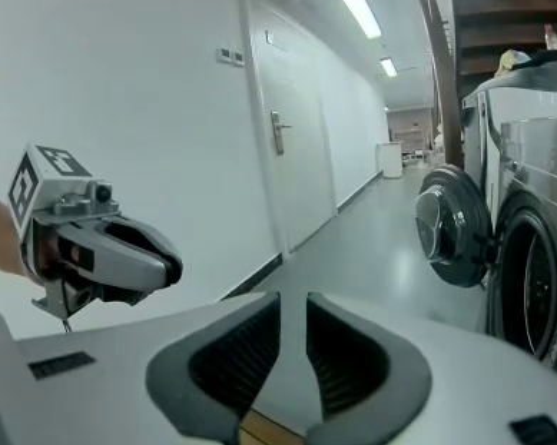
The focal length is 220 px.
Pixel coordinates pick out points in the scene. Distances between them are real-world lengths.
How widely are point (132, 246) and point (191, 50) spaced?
127.3 centimetres

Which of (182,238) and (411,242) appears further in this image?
(411,242)

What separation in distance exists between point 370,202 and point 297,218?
4.898 feet

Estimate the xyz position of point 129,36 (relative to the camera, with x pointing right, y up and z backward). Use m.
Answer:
(-0.714, 0.813, -0.662)

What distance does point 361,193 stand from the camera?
327.3 cm

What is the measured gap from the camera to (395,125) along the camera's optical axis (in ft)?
12.622

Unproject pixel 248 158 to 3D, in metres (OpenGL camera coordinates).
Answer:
(-0.202, 0.418, -1.362)

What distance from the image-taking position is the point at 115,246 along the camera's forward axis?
0.474 ft

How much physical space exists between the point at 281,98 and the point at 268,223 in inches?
40.65

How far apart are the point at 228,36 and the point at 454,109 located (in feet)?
6.147

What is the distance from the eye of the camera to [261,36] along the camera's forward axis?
131.2cm

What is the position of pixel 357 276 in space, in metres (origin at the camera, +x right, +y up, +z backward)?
(0.510, -0.368, -1.358)

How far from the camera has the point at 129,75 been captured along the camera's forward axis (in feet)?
2.360

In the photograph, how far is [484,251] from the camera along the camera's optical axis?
512 mm

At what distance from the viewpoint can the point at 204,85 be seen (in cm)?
103.0

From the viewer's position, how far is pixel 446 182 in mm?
648

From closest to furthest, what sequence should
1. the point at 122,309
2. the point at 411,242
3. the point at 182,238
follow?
the point at 122,309
the point at 182,238
the point at 411,242

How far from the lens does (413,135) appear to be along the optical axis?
374.0cm

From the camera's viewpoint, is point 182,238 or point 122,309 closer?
point 122,309

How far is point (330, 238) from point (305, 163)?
741 millimetres

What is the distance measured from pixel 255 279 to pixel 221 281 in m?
0.289

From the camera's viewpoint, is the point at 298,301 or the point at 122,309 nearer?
the point at 122,309

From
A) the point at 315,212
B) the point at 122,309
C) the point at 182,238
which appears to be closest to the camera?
the point at 122,309
